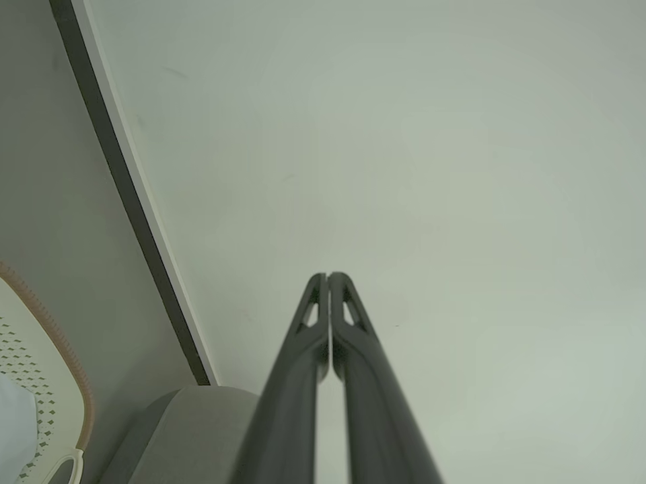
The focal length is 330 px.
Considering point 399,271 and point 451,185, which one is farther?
point 399,271

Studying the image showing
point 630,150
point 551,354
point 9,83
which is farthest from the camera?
point 551,354

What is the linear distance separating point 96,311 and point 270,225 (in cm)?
36.2

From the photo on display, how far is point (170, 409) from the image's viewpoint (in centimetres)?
63.1

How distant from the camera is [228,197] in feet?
2.190

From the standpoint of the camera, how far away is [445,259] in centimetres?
69.8

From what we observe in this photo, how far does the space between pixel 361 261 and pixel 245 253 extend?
0.257m

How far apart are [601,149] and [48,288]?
0.939 m

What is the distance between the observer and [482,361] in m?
0.852

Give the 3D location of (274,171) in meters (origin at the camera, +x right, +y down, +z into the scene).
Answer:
(-0.095, -0.136, 0.627)

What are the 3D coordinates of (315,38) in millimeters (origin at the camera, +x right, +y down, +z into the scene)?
(-13, -318, 502)

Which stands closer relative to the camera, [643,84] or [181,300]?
[643,84]

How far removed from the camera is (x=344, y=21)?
48.6 cm

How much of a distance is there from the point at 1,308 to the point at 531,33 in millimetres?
778

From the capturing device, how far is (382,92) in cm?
53.6

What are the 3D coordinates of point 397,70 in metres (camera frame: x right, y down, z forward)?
(0.118, -0.274, 0.517)

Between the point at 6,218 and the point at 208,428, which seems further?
the point at 208,428

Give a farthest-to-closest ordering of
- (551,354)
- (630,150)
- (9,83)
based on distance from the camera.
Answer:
(551,354), (630,150), (9,83)

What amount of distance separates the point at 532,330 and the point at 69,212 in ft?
3.238

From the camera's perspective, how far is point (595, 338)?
2.533 ft

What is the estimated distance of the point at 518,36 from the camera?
477 mm

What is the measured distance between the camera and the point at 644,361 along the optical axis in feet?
2.622

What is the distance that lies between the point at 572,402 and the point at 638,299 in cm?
38.5
